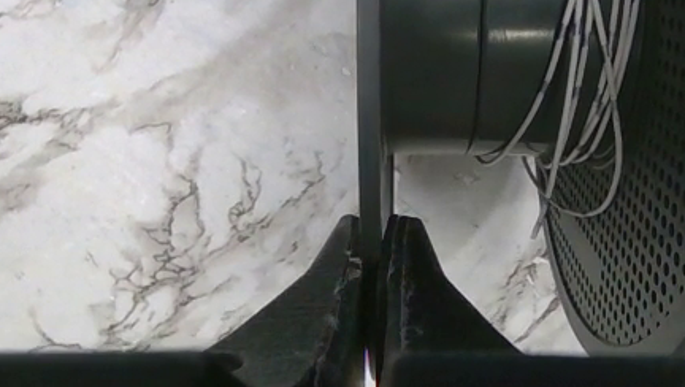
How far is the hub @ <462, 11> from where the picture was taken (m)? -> 0.151 m
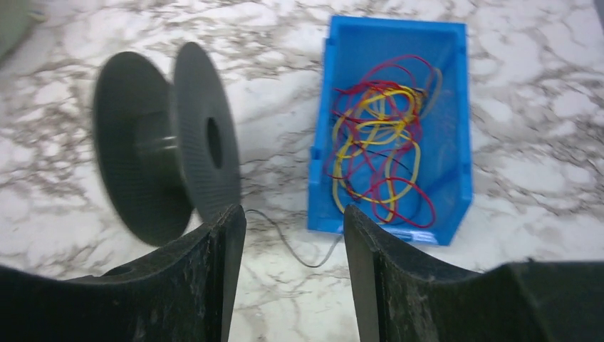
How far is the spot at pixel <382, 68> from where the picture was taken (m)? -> 0.400 m
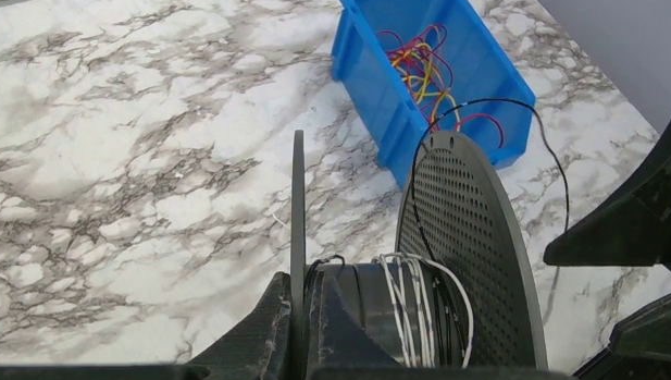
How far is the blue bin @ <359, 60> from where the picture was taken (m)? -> 0.562 m
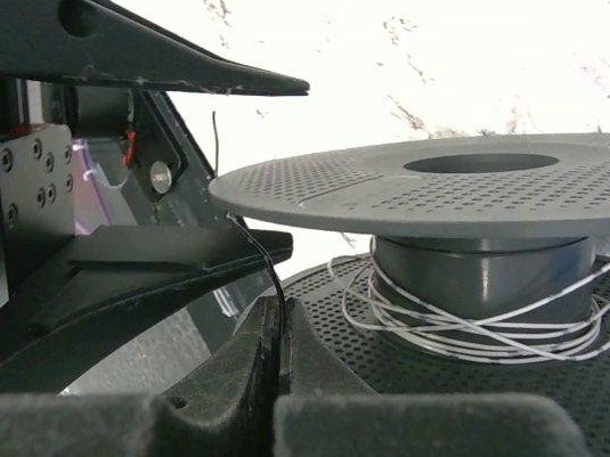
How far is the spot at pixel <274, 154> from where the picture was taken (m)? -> 0.386 m
